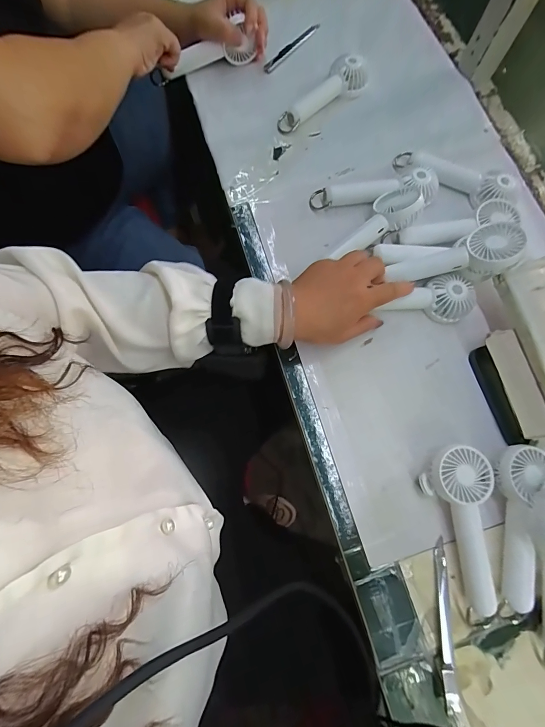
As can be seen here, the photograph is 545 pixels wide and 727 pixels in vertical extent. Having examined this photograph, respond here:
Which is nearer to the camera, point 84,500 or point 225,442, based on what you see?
point 84,500

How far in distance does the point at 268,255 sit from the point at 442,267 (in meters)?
0.206

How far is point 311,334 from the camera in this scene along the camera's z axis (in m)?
0.349

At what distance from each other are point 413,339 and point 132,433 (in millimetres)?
325

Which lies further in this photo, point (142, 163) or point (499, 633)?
point (142, 163)

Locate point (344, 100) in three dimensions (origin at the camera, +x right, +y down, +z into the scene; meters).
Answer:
(0.107, -0.389, 0.505)

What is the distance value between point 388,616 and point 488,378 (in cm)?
26.6

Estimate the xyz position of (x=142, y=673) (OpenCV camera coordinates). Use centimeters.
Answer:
(-5.4, 13.0, 14.3)

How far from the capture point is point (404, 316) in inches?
16.05

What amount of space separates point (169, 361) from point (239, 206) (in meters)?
0.223

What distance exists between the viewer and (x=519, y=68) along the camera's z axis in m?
1.275

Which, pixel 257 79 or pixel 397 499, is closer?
pixel 397 499

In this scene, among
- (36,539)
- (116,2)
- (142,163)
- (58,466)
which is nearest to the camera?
(36,539)

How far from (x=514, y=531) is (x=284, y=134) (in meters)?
0.559

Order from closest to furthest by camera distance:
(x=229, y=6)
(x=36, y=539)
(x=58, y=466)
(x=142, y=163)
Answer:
(x=36, y=539) → (x=58, y=466) → (x=229, y=6) → (x=142, y=163)

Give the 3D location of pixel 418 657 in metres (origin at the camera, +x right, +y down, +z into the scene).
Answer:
(0.136, 0.273, 0.317)

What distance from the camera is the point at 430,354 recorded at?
1.327ft

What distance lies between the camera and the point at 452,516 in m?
0.340

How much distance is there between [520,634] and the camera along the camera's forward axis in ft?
1.066

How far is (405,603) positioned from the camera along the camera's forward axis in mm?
329

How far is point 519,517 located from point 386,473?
127 mm

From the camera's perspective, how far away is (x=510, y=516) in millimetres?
343

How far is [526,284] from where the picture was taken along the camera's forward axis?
0.372 metres
